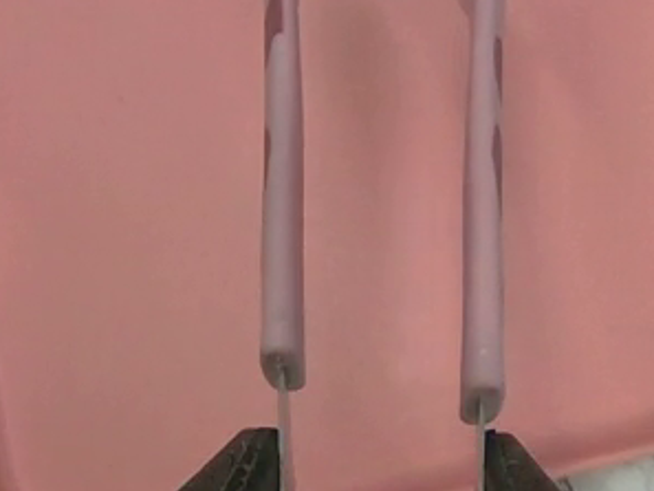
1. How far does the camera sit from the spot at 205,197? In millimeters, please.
254 mm.
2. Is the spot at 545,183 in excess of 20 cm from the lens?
Yes.
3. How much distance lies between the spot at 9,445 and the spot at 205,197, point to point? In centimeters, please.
8.0 cm.
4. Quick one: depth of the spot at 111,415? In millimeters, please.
245 mm.
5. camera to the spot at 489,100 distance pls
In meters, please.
0.151 m.
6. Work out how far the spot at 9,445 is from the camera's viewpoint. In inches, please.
9.7 in.
